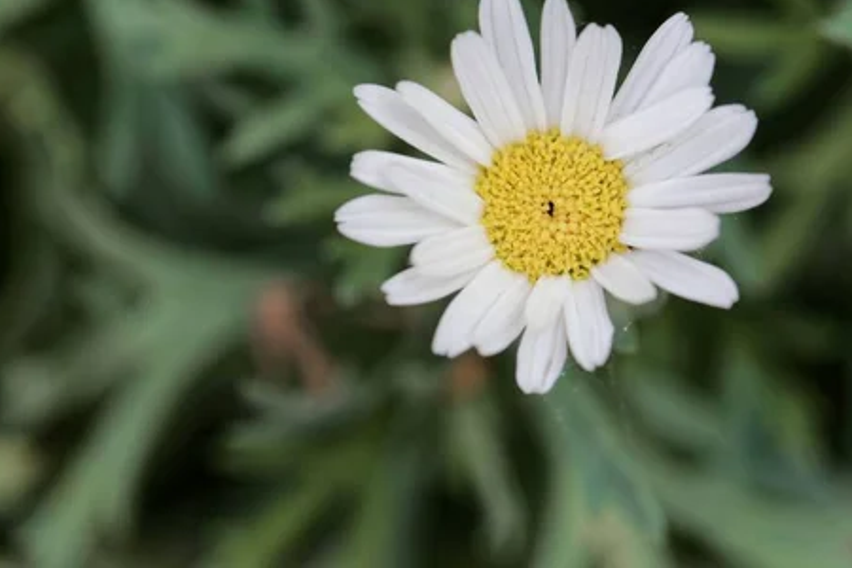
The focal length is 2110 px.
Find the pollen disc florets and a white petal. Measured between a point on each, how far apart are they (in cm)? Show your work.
Pollen disc florets: at (551, 205), depth ~ 19.6 cm
White petal: at (514, 50), depth ~ 19.4 cm
Offset across the image ~ 1.5 cm
Depth offset = 19.6 - 19.4 = 0.2 cm
Total distance = sqrt(offset across the image**2 + depth offset**2) = sqrt(1.5**2 + 0.2**2) = 1.5 cm
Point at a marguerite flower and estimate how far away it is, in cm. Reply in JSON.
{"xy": [551, 186], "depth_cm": 19.8}
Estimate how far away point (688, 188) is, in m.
0.190
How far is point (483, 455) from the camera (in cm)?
29.3
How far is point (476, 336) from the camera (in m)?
0.190
